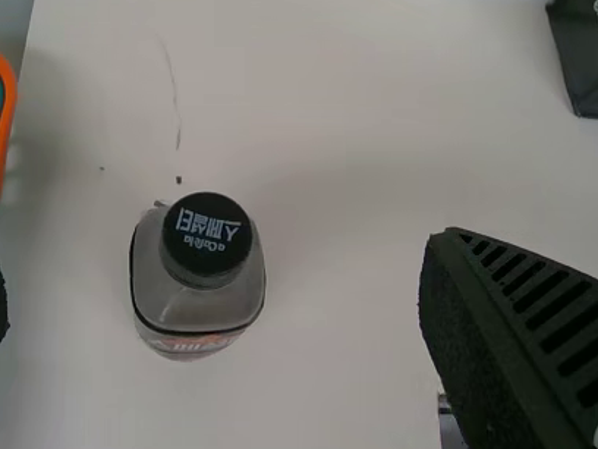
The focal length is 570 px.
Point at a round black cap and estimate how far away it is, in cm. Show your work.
Position in the image: (208, 229)
Opposite edges: (207, 192), (207, 286)
Size in pixels = 286 - 192 = 94 px
Real size: about 4.0 cm
Distance = focal length * real size / size in pixels = 570 * 4.0 / 94 = 24.3 cm
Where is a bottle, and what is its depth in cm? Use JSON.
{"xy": [195, 258], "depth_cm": 23.6}
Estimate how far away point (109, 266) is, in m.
0.40
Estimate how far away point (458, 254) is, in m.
0.10
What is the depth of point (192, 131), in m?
0.45
